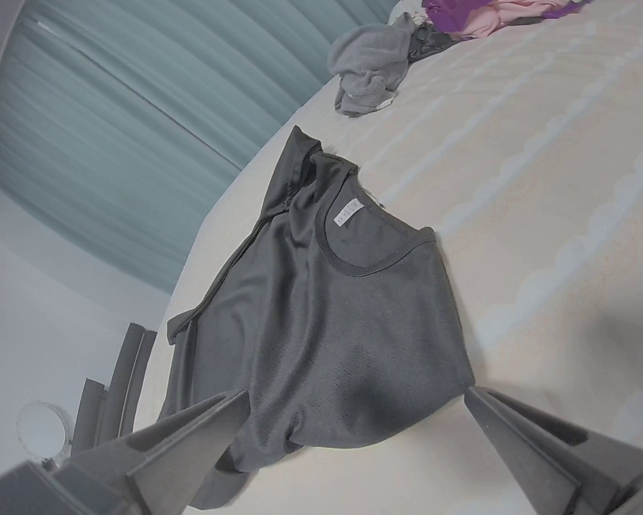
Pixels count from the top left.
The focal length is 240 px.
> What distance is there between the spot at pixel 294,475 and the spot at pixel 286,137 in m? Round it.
0.91
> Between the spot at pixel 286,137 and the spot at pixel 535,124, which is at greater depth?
spot at pixel 286,137
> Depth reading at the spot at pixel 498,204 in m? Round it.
0.13
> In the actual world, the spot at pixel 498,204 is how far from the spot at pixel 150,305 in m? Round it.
2.81
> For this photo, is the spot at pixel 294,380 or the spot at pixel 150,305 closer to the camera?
spot at pixel 294,380
